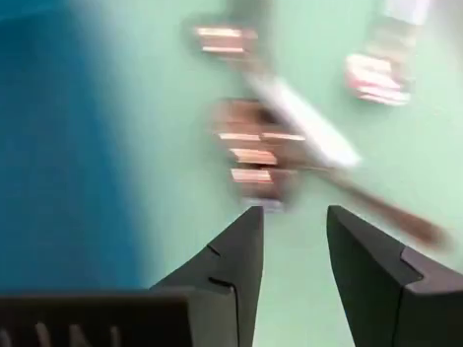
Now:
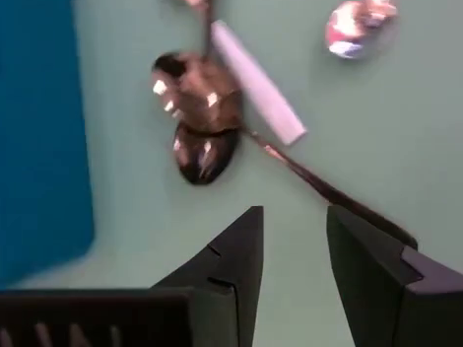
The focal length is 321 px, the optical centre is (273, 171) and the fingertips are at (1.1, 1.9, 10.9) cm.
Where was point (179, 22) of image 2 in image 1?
[216, 73]
